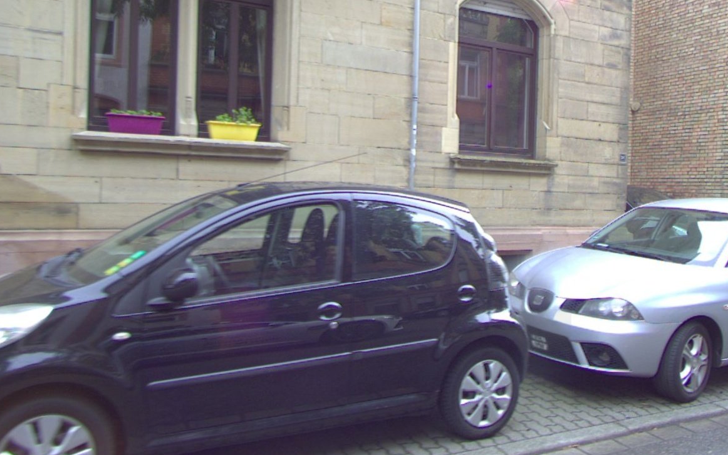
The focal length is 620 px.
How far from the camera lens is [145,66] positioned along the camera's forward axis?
33.0 ft

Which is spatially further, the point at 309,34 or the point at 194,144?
the point at 309,34

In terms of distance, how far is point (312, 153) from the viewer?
639 centimetres

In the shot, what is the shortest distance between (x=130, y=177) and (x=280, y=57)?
1.84m

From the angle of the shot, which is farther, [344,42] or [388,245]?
[344,42]

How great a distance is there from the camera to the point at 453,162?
740 cm

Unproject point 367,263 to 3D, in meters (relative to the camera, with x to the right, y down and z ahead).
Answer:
(0.03, 0.26, 4.70)

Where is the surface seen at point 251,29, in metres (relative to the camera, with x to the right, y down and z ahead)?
(-1.23, -2.08, 6.69)

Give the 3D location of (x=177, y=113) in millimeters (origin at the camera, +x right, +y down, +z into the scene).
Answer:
(-1748, -1025, 5780)

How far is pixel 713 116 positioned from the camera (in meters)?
13.2

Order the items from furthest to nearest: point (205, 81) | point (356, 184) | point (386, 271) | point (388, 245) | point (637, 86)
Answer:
1. point (637, 86)
2. point (205, 81)
3. point (356, 184)
4. point (388, 245)
5. point (386, 271)

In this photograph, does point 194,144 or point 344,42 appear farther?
point 344,42

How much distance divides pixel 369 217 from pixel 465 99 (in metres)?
7.03

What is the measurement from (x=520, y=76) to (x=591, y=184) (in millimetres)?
1766

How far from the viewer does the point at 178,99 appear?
583 centimetres

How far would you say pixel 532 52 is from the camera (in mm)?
8111

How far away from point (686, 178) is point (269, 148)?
36.9 feet

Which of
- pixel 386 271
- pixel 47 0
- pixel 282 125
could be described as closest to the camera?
pixel 386 271

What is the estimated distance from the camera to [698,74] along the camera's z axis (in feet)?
44.0

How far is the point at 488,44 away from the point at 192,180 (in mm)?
4293

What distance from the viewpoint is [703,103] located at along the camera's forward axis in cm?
1336

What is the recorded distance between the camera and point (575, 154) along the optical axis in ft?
27.3

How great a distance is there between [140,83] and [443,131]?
18.5 ft
